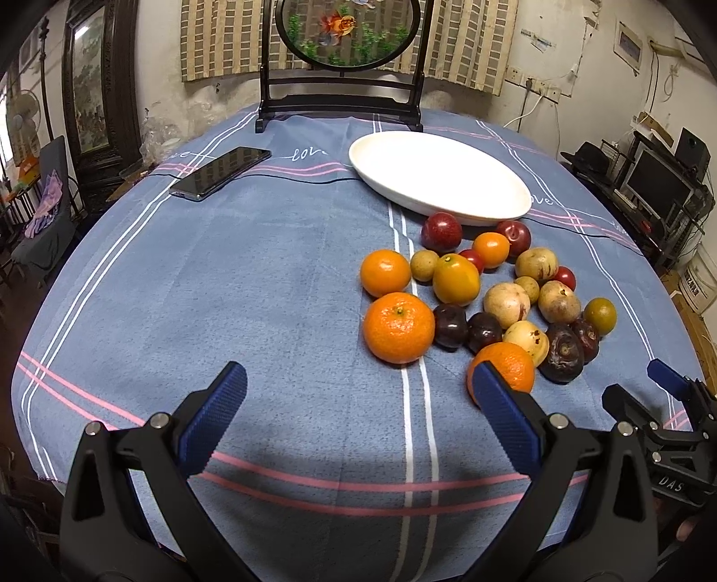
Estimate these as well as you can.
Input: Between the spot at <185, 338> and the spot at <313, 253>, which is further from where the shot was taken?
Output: spot at <313, 253>
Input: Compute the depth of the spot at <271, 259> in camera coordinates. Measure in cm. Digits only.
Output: 22.7
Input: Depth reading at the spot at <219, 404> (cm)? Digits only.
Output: 8.0
